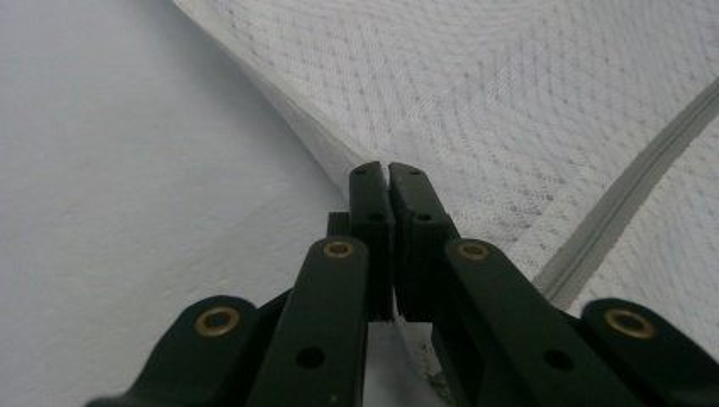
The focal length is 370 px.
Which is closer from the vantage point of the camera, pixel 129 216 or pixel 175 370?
pixel 175 370

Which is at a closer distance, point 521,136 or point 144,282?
point 144,282

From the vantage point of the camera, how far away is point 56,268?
0.10 m

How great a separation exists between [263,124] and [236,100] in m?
0.01

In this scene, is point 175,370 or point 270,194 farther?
point 270,194

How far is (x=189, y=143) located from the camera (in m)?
0.12

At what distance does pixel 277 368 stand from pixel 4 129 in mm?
129

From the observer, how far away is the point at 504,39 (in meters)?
0.16

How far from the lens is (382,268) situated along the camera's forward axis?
0.275 feet

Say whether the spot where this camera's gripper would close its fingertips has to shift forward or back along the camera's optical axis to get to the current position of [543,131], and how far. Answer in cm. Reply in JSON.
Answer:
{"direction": "forward", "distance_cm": 3.3}

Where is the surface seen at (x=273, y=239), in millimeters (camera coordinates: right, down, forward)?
(-26, 11, 113)

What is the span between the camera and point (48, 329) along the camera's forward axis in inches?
3.89

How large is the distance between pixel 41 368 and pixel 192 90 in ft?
0.30

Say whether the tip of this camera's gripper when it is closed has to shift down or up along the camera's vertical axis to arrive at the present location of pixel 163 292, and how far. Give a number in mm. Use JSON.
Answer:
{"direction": "down", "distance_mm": 23}

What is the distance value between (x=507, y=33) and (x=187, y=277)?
0.16 metres

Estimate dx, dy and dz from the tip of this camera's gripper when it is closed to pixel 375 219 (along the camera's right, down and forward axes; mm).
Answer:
(-6, 2, -27)

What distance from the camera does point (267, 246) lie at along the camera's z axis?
112 millimetres

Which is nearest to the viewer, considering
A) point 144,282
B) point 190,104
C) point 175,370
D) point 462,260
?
point 175,370

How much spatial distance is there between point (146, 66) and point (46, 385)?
10.1cm

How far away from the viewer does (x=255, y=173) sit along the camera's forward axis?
0.12 m

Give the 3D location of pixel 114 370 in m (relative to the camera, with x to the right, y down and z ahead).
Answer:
(-0.065, 0.044, 0.097)

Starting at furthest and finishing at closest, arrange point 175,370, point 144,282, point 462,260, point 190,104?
point 190,104
point 144,282
point 462,260
point 175,370

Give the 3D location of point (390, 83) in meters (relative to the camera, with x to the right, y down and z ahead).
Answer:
(0.012, -0.047, 0.145)

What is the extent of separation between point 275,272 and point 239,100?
6.1cm

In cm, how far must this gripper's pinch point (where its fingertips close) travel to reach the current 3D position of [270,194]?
3.9

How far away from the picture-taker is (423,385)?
0.311 ft

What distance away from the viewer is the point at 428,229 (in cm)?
7.9
